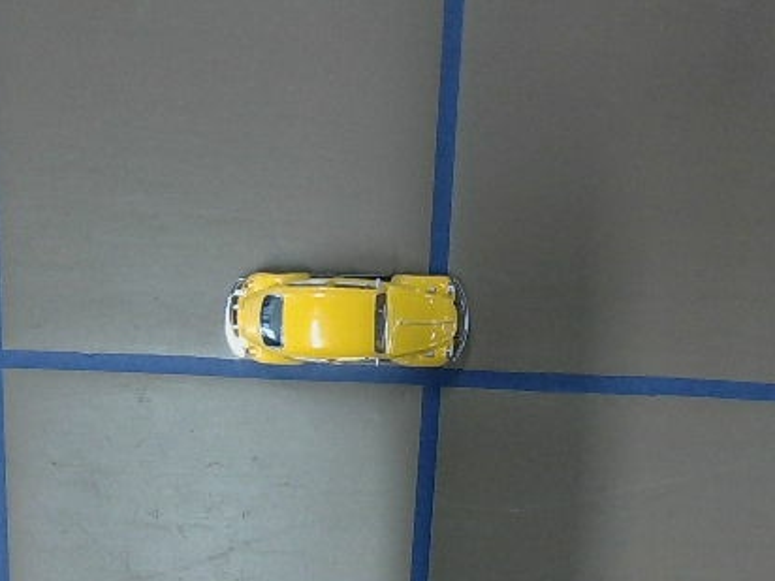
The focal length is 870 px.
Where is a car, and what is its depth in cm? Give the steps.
Location: (286, 318)
Opposite edges: (226, 317), (467, 321)
Span in the image = √((467 - 226)² + (321 - 317)²) = 241 px
True span ≈ 12.7 cm
Depth = focal length × true span / span in the image = 870 × 12.7 / 241 = 45.8 cm
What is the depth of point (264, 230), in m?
0.463
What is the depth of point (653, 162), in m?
0.455
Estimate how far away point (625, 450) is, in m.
0.484
